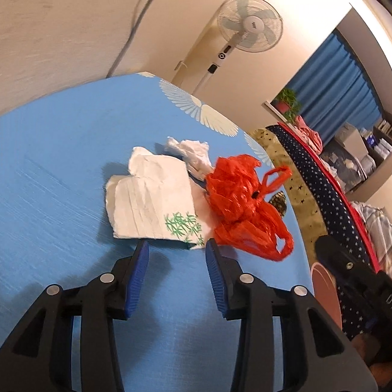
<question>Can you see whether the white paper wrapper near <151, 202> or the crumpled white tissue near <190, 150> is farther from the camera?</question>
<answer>That's the crumpled white tissue.</answer>
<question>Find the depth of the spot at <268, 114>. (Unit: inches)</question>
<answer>57.2 inches, roughly.</answer>
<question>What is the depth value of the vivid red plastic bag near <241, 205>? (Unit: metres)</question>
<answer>Close to 0.172 metres.</answer>
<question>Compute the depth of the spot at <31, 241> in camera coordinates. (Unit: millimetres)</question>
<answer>It's about 77 millimetres away.</answer>
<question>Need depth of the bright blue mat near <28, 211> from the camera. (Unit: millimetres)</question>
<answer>Maybe 84 millimetres.</answer>
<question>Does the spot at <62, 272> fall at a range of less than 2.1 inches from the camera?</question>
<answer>No.</answer>
